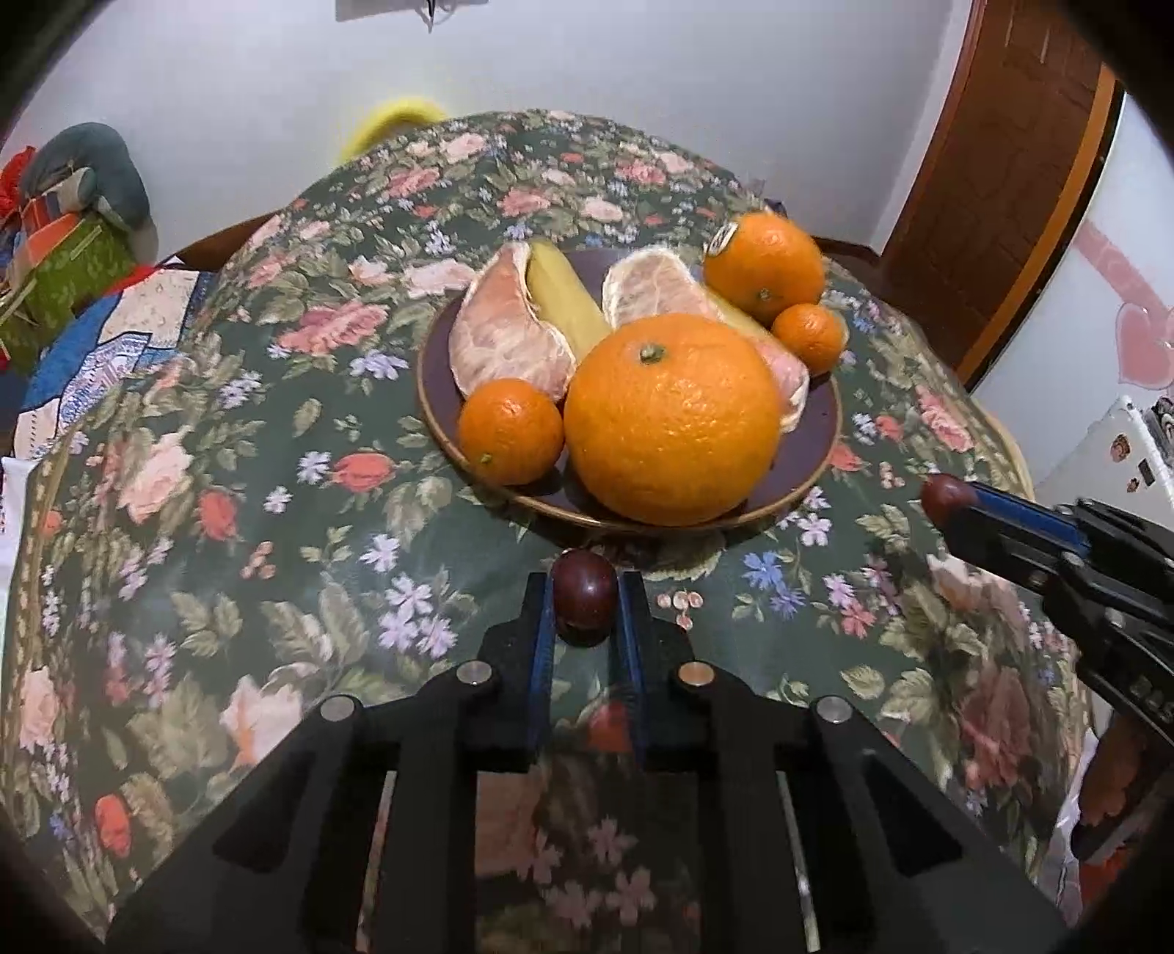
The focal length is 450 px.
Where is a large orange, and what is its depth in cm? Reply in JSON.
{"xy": [674, 405], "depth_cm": 11.1}
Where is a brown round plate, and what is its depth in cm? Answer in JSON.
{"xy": [805, 452], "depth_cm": 16.7}
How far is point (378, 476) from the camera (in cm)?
15.3
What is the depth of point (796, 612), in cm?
14.0
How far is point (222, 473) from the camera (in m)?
0.14
